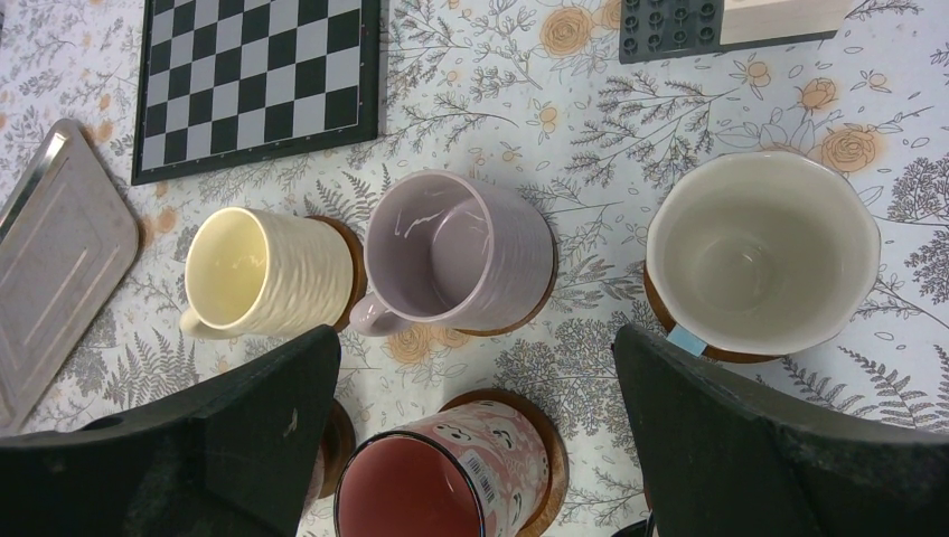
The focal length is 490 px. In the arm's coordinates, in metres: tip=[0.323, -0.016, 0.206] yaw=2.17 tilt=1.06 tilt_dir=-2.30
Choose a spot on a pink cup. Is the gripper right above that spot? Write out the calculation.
Pink cup: at (437, 476)
Spot straight below the gripper: (596, 335)
Error right in the image ≈ -0.063 m
Error up in the image ≈ -0.072 m
Image right, in the arm's axes = (cos(yaw), sin(yaw)) = (cos(2.17), sin(2.17)) = (-0.564, 0.826)
Image up, in the arm's axes = (-sin(yaw), cos(yaw)) = (-0.826, -0.564)
Move = error right · image right + error up · image up = -0.063 · (-0.564, 0.826) + (-0.072) · (-0.826, -0.564) = (0.095, -0.011) m
Goal = tip + move = (0.323, -0.016) + (0.095, -0.011) = (0.418, -0.027) m
Length of the move = √(0.095² + (-0.011)²) = 0.096 m
Lined up (within 0.02 m)? 0.096 ≥ 0.02, so no
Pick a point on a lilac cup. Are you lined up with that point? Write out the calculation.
Lilac cup: at (453, 252)
Spot straight below the gripper: (596, 335)
Error right in the image ≈ -0.106 m
Error up in the image ≈ 0.064 m
Image right, in the arm's axes = (cos(yaw), sin(yaw)) = (cos(2.17), sin(2.17)) = (-0.564, 0.826)
Image up, in the arm's axes = (-sin(yaw), cos(yaw)) = (-0.826, -0.564)
Move = error right · image right + error up · image up = -0.106 · (-0.564, 0.826) + 0.064 · (-0.826, -0.564) = (0.007, -0.124) m
Goal = tip + move = (0.323, -0.016) + (0.007, -0.124) = (0.330, -0.140) m
Length of the move = √(0.007² + (-0.124)²) = 0.124 m
Lined up (within 0.02 m)? 0.124 ≥ 0.02, so no
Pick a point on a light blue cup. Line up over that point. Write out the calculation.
Light blue cup: at (761, 252)
Spot straight below the gripper: (596, 335)
Error right in the image ≈ 0.101 m
Error up in the image ≈ 0.047 m
Image right, in the arm's axes = (cos(yaw), sin(yaw)) = (cos(2.17), sin(2.17)) = (-0.564, 0.826)
Image up, in the arm's axes = (-sin(yaw), cos(yaw)) = (-0.826, -0.564)
Move = error right · image right + error up · image up = 0.101 · (-0.564, 0.826) + 0.047 · (-0.826, -0.564) = (-0.096, 0.057) m
Goal = tip + move = (0.323, -0.016) + (-0.096, 0.057) = (0.227, 0.041) m
Length of the move = √((-0.096)² + 0.057²) = 0.112 m
Lined up before the move (within 0.02 m)? 0.112 ≥ 0.02, so no
